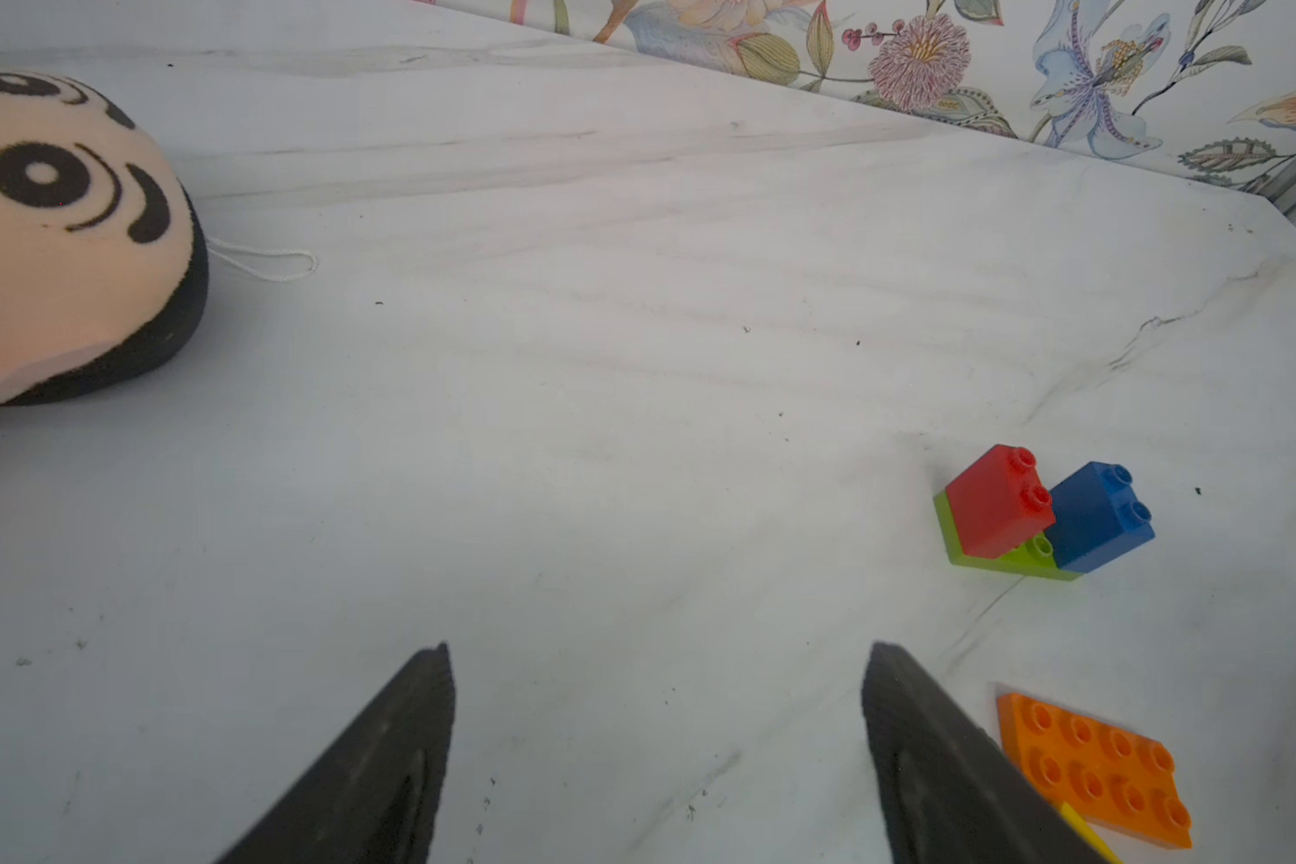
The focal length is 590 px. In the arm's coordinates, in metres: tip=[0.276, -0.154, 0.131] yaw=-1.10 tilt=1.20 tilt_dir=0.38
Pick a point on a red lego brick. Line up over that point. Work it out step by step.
Red lego brick: pixel (999, 499)
Going straight down, the gripper lands at: (569, 787)
Error right in the image ≈ 0.163 m
Error up in the image ≈ 0.092 m
Image right, in the arm's axes = (cos(yaw), sin(yaw)) = (cos(-1.10), sin(-1.10)) = (0.454, -0.891)
Image up, in the arm's axes = (-sin(yaw), cos(yaw)) = (0.891, 0.454)
Move = error right × image right + error up × image up = 0.163 × (0.454, -0.891) + 0.092 × (0.891, 0.454) = (0.156, -0.103) m
New position = tip + move = (0.276, -0.154) + (0.156, -0.103) = (0.432, -0.257) m
Distance to move = √(0.156² + (-0.103)²) = 0.187 m
Lined up before the move (within 0.02 m)? 0.187 ≥ 0.02, so no
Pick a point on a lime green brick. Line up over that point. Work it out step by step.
Lime green brick: pixel (1034, 557)
Going straight down, the gripper lands at: (569, 787)
Error right in the image ≈ 0.200 m
Error up in the image ≈ 0.084 m
Image right, in the arm's axes = (cos(yaw), sin(yaw)) = (cos(-1.10), sin(-1.10)) = (0.454, -0.891)
Image up, in the arm's axes = (-sin(yaw), cos(yaw)) = (0.891, 0.454)
Move = error right × image right + error up × image up = 0.200 × (0.454, -0.891) + 0.084 × (0.891, 0.454) = (0.166, -0.140) m
New position = tip + move = (0.276, -0.154) + (0.166, -0.140) = (0.442, -0.294) m
Distance to move = √(0.166² + (-0.140)²) = 0.217 m
Lined up before the move (within 0.02 m)? 0.217 ≥ 0.02, so no
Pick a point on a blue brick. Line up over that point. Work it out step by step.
Blue brick: pixel (1099, 528)
Going straight down, the gripper lands at: (569, 787)
Error right in the image ≈ 0.211 m
Error up in the image ≈ 0.086 m
Image right, in the arm's axes = (cos(yaw), sin(yaw)) = (cos(-1.10), sin(-1.10)) = (0.454, -0.891)
Image up, in the arm's axes = (-sin(yaw), cos(yaw)) = (0.891, 0.454)
Move = error right × image right + error up × image up = 0.211 × (0.454, -0.891) + 0.086 × (0.891, 0.454) = (0.172, -0.149) m
New position = tip + move = (0.276, -0.154) + (0.172, -0.149) = (0.448, -0.303) m
Distance to move = √(0.172² + (-0.149)²) = 0.228 m
Lined up before the move (within 0.02 m)? 0.228 ≥ 0.02, so no
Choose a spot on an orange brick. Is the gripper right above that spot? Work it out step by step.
Orange brick: pixel (1093, 766)
Going straight down, the gripper lands at: (569, 787)
Error right in the image ≈ 0.190 m
Error up in the image ≈ 0.010 m
Image right, in the arm's axes = (cos(yaw), sin(yaw)) = (cos(-1.10), sin(-1.10)) = (0.454, -0.891)
Image up, in the arm's axes = (-sin(yaw), cos(yaw)) = (0.891, 0.454)
Move = error right × image right + error up × image up = 0.190 × (0.454, -0.891) + 0.010 × (0.891, 0.454) = (0.095, -0.165) m
New position = tip + move = (0.276, -0.154) + (0.095, -0.165) = (0.371, -0.319) m
Distance to move = √(0.095² + (-0.165)²) = 0.190 m
Lined up (within 0.02 m)? 0.190 ≥ 0.02, so no
